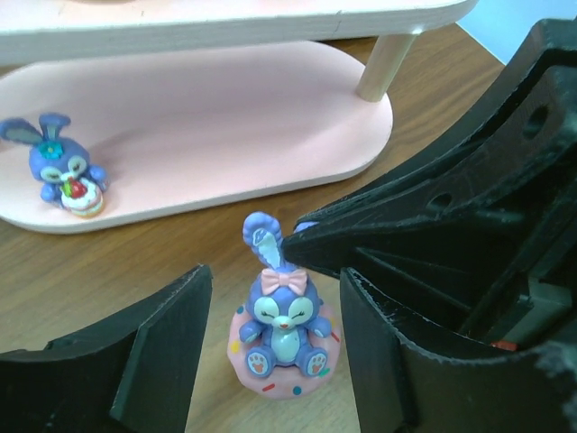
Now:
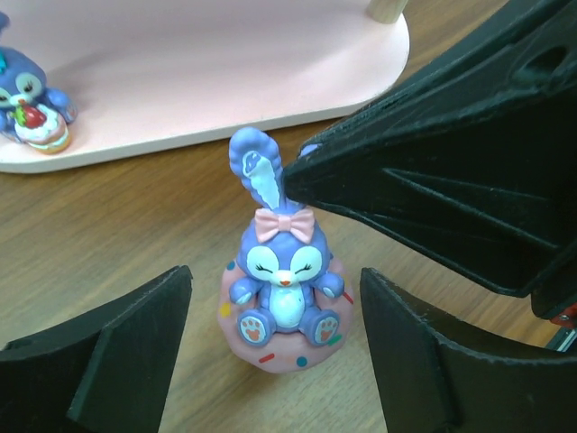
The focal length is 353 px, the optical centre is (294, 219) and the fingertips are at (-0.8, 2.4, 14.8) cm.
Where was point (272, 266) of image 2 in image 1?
[274, 312]
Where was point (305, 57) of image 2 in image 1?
[302, 132]
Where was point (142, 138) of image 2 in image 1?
[163, 203]
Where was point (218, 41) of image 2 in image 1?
[229, 119]
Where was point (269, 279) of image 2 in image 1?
[271, 322]
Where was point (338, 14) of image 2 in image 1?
[332, 95]
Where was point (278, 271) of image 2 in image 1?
[278, 316]
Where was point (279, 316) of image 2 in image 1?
[278, 352]
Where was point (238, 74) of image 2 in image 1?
[245, 147]
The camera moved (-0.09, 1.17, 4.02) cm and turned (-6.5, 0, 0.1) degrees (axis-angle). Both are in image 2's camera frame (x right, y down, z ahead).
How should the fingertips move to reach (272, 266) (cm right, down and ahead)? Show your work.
Match in image 1: (274, 312)
Lens distortion: small
With the camera's turn undone = (274, 312) rotated by (6.5, 0, -0.1) degrees = (275, 270)
Shift in y = 270 − 266 = 4 px, too small to triangulate
Depth ≈ 13.1 cm
Right of the camera = (x − centre x) × depth ÷ focal length = (272 − 294) × 13.1 ÷ 353 = -0.8 cm
Down from the camera = (y − centre y) × depth ÷ focal length = (266 − 219) × 13.1 ÷ 353 = 1.7 cm
From the fingertips = (right, down, depth) − fingertips = (-0.8, 1.7, 13.1) − (-0.8, 2.4, 14.8) = (0.0, -0.7, -1.7) cm
Is that point where the fingertips would close? maybe
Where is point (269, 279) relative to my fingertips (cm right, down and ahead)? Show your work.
Match in image 1: (271, 322)
Lens distortion: small
With the camera's turn undone = (271, 322) rotated by (6.5, 0, -0.1) degrees = (272, 280)
Shift in x = 272 − 269 = 3 px, too small to triangulate
Depth ≈ 13.5 cm
Right of the camera = (x − centre x) × depth ÷ focal length = (269 − 294) × 13.5 ÷ 353 = -1.0 cm
Down from the camera = (y − centre y) × depth ÷ focal length = (279 − 219) × 13.5 ÷ 353 = 2.3 cm
From the fingertips = (right, down, depth) − fingertips = (-1.0, 2.3, 13.5) − (-0.8, 2.4, 14.8) = (-0.2, -0.1, -1.3) cm
Is that point where the fingertips would close? maybe
